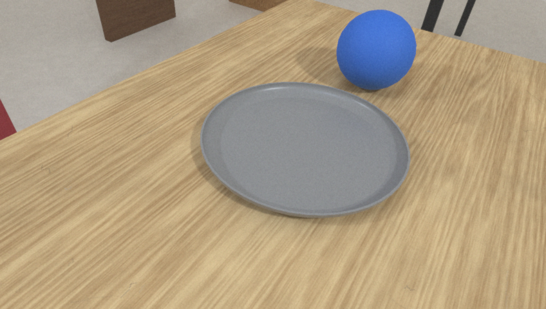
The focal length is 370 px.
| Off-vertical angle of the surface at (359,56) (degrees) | 13 |
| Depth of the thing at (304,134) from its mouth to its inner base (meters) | 0.009 |
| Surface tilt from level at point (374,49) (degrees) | 64 |
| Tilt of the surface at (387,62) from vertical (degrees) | 12 |
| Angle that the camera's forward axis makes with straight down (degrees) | 49 |
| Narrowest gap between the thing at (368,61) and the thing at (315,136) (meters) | 0.015 |
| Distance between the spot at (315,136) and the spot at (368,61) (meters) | 0.078 |
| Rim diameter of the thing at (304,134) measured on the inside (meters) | 0.143 |
